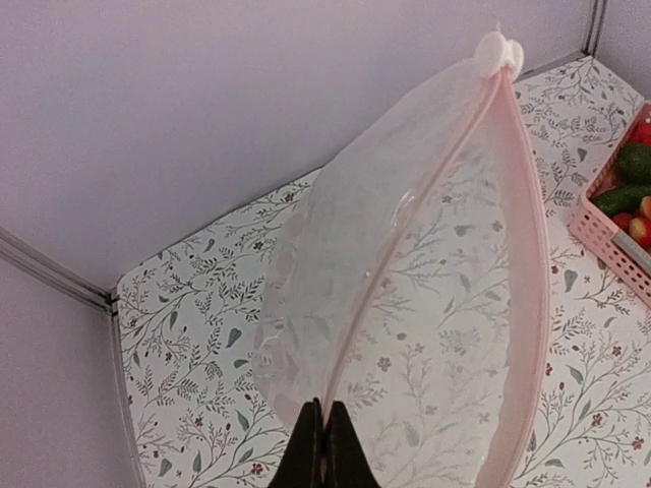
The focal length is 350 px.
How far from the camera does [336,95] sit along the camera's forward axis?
47.7cm

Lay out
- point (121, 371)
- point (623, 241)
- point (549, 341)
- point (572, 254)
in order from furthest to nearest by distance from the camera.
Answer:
point (121, 371) > point (572, 254) > point (549, 341) > point (623, 241)

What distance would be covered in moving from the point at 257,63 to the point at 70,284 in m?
0.492

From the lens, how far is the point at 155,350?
1.592 ft

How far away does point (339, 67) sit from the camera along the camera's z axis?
442mm

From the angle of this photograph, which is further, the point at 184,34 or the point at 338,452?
the point at 184,34

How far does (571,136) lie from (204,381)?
0.688 m

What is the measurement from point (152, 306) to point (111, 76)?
14.42 inches

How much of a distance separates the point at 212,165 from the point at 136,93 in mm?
162

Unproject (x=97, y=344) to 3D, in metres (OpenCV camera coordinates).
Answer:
(-0.412, 0.191, 0.526)

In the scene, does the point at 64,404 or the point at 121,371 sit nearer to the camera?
the point at 64,404

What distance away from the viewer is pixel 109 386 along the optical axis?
19.42 inches

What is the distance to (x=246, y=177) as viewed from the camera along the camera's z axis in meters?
0.535

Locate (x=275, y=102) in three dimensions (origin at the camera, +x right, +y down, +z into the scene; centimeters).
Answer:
(-6.5, -19.0, 45.1)

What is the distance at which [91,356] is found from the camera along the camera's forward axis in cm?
49.4

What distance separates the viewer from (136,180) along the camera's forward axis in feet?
1.481

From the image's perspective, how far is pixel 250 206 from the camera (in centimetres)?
56.6
